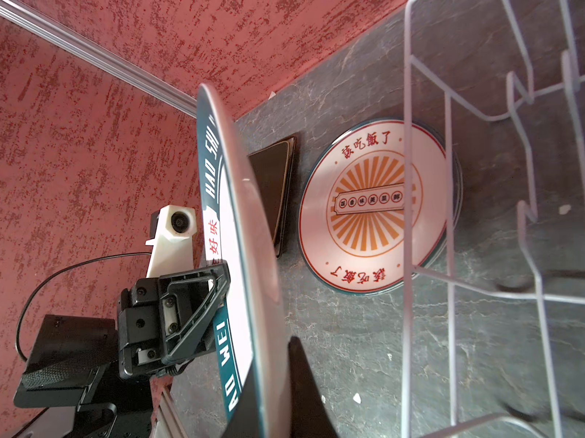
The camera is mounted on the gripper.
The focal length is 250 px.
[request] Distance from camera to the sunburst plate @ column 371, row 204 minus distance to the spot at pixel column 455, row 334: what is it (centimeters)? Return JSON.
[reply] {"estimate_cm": 8.0}
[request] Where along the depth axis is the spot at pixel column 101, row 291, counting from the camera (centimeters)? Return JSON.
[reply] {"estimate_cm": 55.7}
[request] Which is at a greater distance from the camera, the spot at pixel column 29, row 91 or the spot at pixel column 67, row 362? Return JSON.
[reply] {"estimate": "spot at pixel column 29, row 91"}
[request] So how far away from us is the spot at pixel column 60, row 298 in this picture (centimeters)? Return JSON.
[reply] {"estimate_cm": 50.7}
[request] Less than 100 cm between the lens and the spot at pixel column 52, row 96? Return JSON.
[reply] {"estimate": true}
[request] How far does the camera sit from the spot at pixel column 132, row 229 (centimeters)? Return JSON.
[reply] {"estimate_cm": 60.1}
